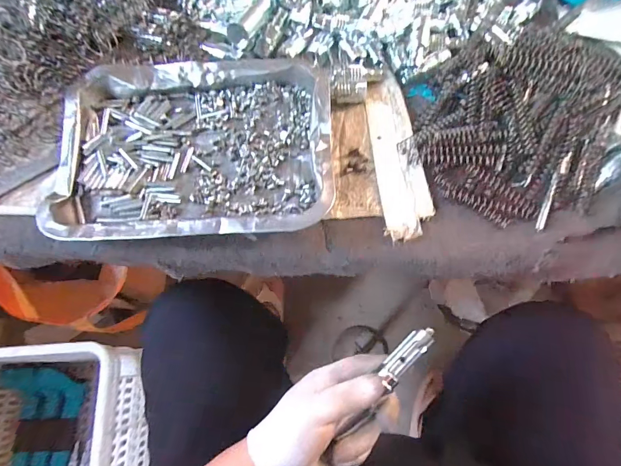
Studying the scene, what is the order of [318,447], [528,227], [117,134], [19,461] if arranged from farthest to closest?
[19,461] → [117,134] → [528,227] → [318,447]

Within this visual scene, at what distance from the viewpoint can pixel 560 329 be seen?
453 millimetres

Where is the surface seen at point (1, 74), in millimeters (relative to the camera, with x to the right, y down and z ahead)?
(-287, -147, 321)

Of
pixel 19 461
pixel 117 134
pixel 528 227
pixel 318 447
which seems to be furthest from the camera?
pixel 19 461

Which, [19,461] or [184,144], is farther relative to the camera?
[19,461]

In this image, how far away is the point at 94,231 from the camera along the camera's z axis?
0.288m

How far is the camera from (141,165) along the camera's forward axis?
0.328 metres

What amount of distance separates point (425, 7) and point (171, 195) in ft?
1.157

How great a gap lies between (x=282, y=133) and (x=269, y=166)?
3.7cm

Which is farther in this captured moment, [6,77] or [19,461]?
[19,461]

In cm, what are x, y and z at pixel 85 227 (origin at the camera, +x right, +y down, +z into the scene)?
(-18.9, -0.4, 29.1)

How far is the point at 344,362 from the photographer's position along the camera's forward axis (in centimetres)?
31.6

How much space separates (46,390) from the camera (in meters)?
0.780

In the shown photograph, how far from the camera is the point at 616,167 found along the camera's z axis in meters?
0.314

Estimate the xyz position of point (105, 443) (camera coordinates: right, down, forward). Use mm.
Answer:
(-323, 332, 546)

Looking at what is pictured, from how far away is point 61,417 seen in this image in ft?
2.659

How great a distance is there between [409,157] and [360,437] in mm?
250

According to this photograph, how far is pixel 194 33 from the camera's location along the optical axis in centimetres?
38.5

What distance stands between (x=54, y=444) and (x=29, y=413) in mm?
94

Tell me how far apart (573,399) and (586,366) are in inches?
1.70

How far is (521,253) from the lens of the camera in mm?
297

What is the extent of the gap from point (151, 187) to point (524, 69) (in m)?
0.371
